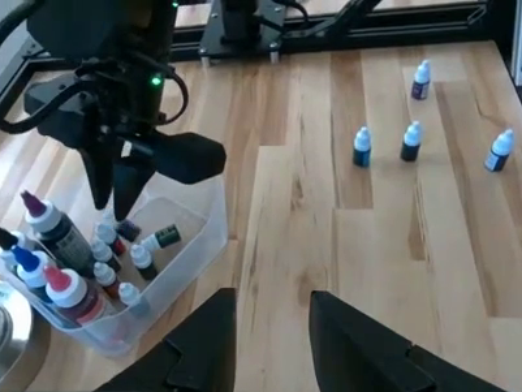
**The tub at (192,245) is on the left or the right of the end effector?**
Left.

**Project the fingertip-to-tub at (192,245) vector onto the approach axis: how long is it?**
28.4 cm.

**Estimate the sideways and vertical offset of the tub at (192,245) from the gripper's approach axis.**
Left by 5.9 cm; down by 9.0 cm.

